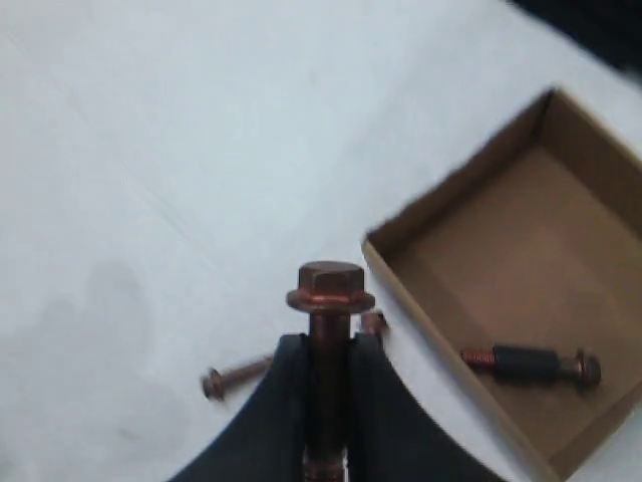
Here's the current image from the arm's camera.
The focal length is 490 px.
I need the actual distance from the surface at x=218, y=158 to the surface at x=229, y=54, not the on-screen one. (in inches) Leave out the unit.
3.7

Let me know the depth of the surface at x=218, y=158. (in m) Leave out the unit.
0.385

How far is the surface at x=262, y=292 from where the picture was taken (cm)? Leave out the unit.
34.7

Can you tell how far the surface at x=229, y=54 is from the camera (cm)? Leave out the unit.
41.2

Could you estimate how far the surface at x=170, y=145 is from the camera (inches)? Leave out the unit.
15.6

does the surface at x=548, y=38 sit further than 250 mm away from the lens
Yep.

